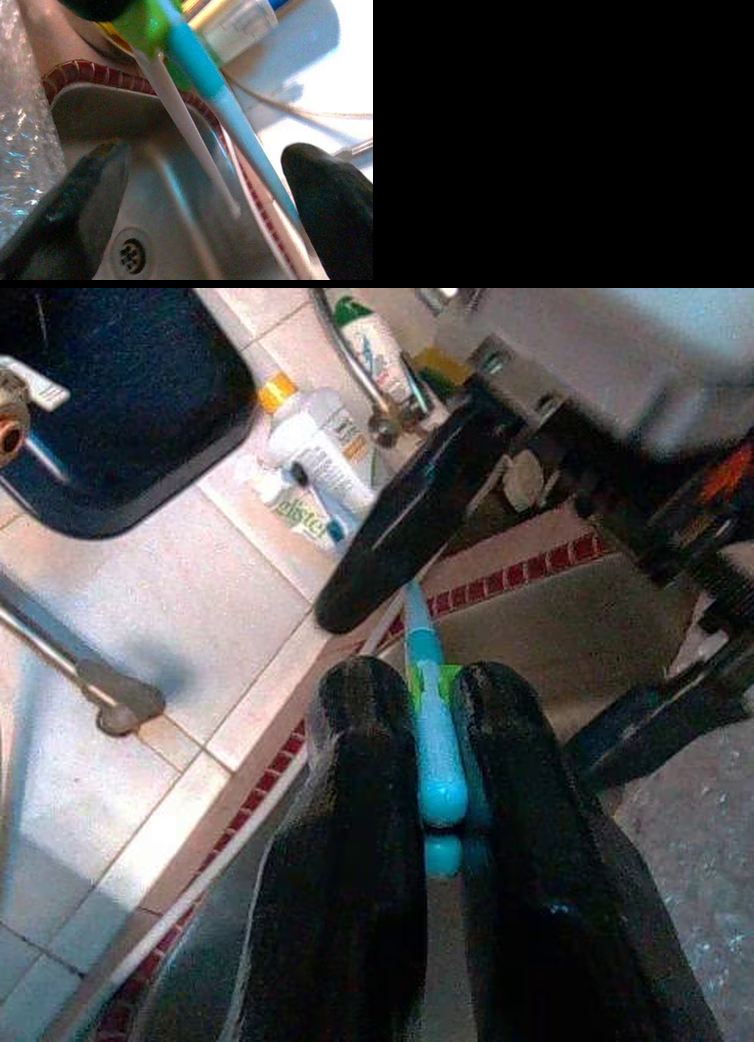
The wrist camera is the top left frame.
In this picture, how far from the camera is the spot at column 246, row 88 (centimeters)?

49 cm

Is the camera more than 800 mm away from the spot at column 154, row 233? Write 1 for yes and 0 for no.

0

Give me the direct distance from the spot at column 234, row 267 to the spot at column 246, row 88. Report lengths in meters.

0.35 m

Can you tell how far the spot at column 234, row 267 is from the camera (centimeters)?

42 cm

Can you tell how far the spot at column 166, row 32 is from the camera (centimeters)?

6 cm

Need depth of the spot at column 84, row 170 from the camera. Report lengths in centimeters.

7 cm

